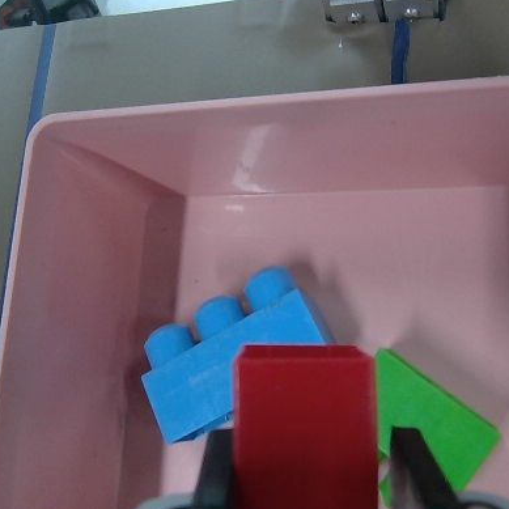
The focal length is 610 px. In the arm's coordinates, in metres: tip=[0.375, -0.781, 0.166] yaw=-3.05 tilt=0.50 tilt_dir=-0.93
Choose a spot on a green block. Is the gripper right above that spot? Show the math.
Green block: pixel (462, 437)
Where the gripper would land: (313, 463)
Gap right in the image ≈ 0.039 m
Gap up in the image ≈ 0.005 m
Image right, in the arm's axes = (cos(yaw), sin(yaw)) = (cos(-3.05), sin(-3.05)) = (-0.996, -0.091)
Image up, in the arm's axes = (-sin(yaw), cos(yaw)) = (0.091, -0.996)
Move = gap right · image right + gap up · image up = 0.039 · (-0.996, -0.091) + 0.005 · (0.091, -0.996) = (-0.038, -0.009) m
Goal = tip + move = (0.375, -0.781) + (-0.038, -0.009) = (0.337, -0.790) m
Length of the move = √((-0.038)² + (-0.009)²) = 0.039 m
Lined up (within 0.02 m)? 0.039 ≥ 0.02, so no
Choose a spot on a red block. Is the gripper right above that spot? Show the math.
Red block: pixel (305, 398)
Where the gripper would land: (313, 463)
Gap right in the image ≈ 0.004 m
Gap up in the image ≈ 0.015 m
Image right, in the arm's axes = (cos(yaw), sin(yaw)) = (cos(-3.05), sin(-3.05)) = (-0.996, -0.091)
Image up, in the arm's axes = (-sin(yaw), cos(yaw)) = (0.091, -0.996)
Move = gap right · image right + gap up · image up = 0.004 · (-0.996, -0.091) + 0.015 · (0.091, -0.996) = (-0.003, -0.015) m
Goal = tip + move = (0.375, -0.781) + (-0.003, -0.015) = (0.372, -0.796) m
Length of the move = √((-0.003)² + (-0.015)²) = 0.015 m
Lined up (within 0.02 m)? 0.015 < 0.02, so yes
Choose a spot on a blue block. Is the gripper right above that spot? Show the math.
Blue block: pixel (189, 385)
Where the gripper would land: (313, 463)
Gap right in the image ≈ -0.089 m
Gap up in the image ≈ 0.032 m
Image right, in the arm's axes = (cos(yaw), sin(yaw)) = (cos(-3.05), sin(-3.05)) = (-0.996, -0.091)
Image up, in the arm's axes = (-sin(yaw), cos(yaw)) = (0.091, -0.996)
Move = gap right · image right + gap up · image up = -0.089 · (-0.996, -0.091) + 0.032 · (0.091, -0.996) = (0.092, -0.024) m
Goal = tip + move = (0.375, -0.781) + (0.092, -0.024) = (0.467, -0.805) m
Length of the move = √(0.092² + (-0.024)²) = 0.095 m
Lined up (within 0.02 m)? 0.095 ≥ 0.02, so no
